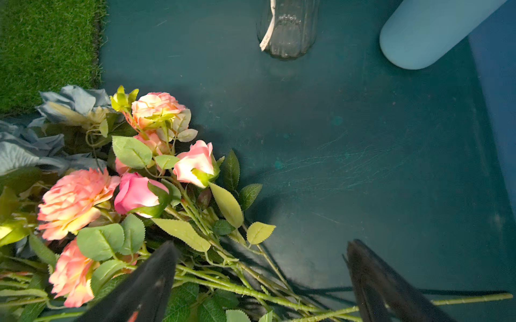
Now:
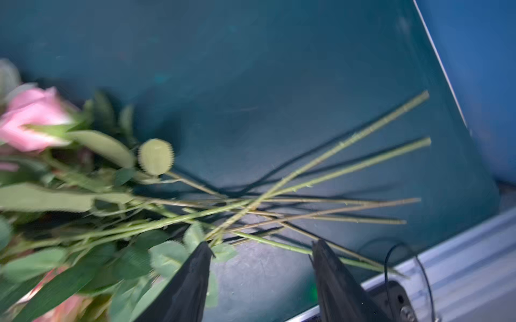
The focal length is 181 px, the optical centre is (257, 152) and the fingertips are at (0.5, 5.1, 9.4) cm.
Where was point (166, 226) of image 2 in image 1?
[243, 295]
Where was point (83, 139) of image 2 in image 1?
[215, 189]
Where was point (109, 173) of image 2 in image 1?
[212, 216]
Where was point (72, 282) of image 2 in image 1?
[172, 311]
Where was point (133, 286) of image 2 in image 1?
out of view
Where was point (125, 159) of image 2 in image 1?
[236, 219]
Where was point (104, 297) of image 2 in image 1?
out of view
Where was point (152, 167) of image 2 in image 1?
[251, 236]
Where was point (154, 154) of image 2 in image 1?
[259, 228]
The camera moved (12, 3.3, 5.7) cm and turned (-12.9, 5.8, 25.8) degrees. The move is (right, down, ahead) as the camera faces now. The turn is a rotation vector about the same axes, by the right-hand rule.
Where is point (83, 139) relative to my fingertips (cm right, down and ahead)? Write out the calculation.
In image 1: (215, 189)
Lens distortion: small
Corrected for the turn = (215, 189) rotated by (12.9, -5.8, -25.8) degrees = (209, 168)
Shift in x = 209 - 83 = 126 px
Pixels from centre = 209 - 257 = -48 px
Depth = (focal length * move right - pixels from centre * move ahead) / shift = (181 * 12 - (-48) * 5.7) / 126 = (2172 - (-273.6)) / 126 = 2445.6 / 126 = 19.4 cm
Right of the camera: about -18.8 cm
Down from the camera: about -1.3 cm
From the fingertips = (right, down, depth) - fingertips = (-18.8, -1.3, 19.4) - (0.5, 5.1, 9.4) = (-19.3, -6.4, 10.0) cm
If I closed now, would that point be between the fingertips? no
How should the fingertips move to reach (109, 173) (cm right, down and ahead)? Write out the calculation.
In image 1: (212, 216)
Lens distortion: small
Corrected for the turn = (212, 216) rotated by (12.9, -5.8, -25.8) degrees = (219, 191)
Shift in x = 219 - 109 = 110 px
Pixels from centre = 219 - 257 = -38 px
Depth = (focal length * move right - pixels from centre * move ahead) / shift = (181 * 12 - (-38) * 5.7) / 110 = (2172 - (-216.6)) / 110 = 2388.6 / 110 = 21.7 cm
Right of the camera = (x - centre x) * depth / focal length = (109 - 257) * 21.7 / 181 = -17.7 cm
Down from the camera = (y - centre y) * depth / focal length = (173 - 152) * 21.7 / 181 = 2.5 cm
From the fingertips = (right, down, depth) - fingertips = (-17.7, 2.5, 21.7) - (0.5, 5.1, 9.4) = (-18.2, -2.6, 12.3) cm
If I closed now, would that point be between the fingertips? no
